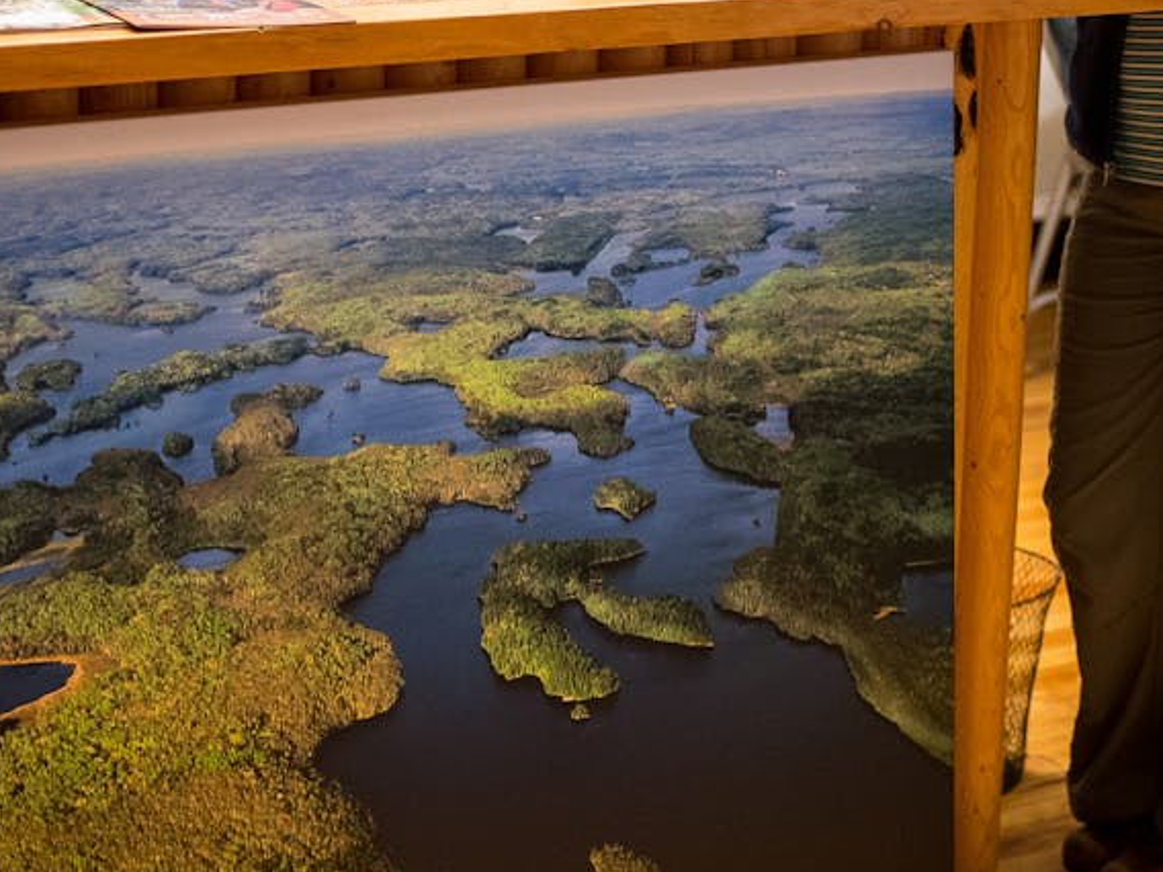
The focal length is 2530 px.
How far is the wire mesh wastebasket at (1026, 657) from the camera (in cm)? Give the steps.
Edge pixels: (1037, 552), (1017, 786)
True size: about 31.8 cm
Size in pixels = sqrt((1037 - 1017)^2 + (786 - 552)^2) = 235 px
Distance = focal length * true size / size in pixels = 2530 * 31.8 / 235 = 342.4 cm
